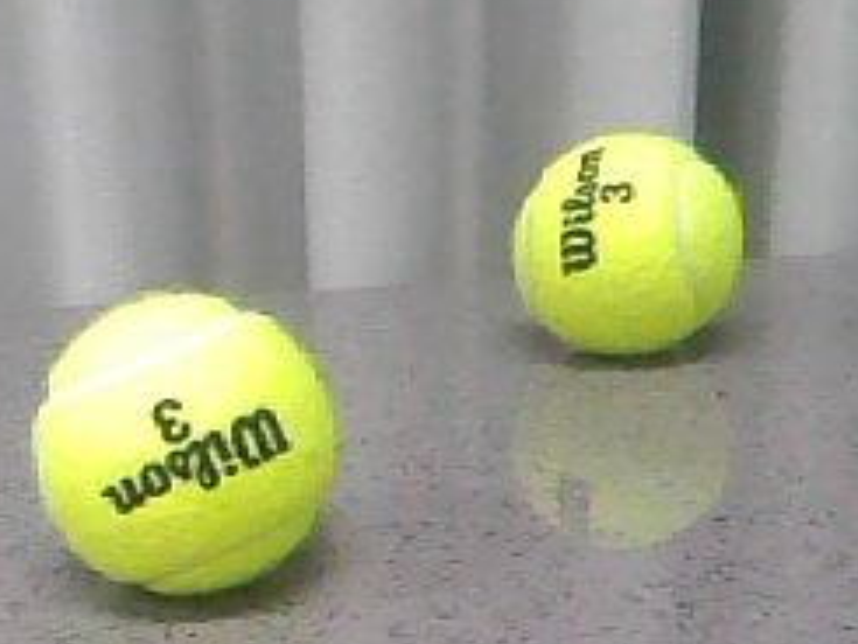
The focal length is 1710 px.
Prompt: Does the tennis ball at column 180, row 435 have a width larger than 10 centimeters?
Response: no

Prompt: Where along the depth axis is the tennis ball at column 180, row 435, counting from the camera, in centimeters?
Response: 35.6 centimeters

